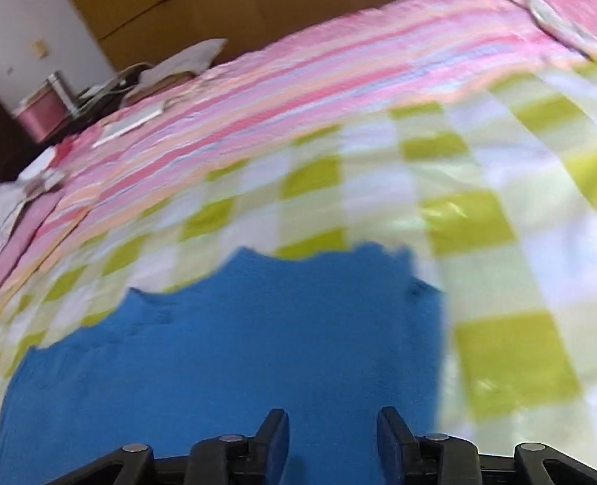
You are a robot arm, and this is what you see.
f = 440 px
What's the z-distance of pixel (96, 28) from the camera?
Maybe 197.6 centimeters.

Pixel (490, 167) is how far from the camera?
I'd say 30.8 centimeters.

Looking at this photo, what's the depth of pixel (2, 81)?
Looks like 138.9 centimeters.

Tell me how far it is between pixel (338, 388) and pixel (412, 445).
About 11.9 centimeters, straight-line.

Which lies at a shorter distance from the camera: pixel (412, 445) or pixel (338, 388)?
Pixel (412, 445) is in front.

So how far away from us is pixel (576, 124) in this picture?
Somewhere near 29.9 centimeters.

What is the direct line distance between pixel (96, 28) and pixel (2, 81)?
I get 76.7 centimeters.

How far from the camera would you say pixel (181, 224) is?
Maybe 44.2 centimeters.

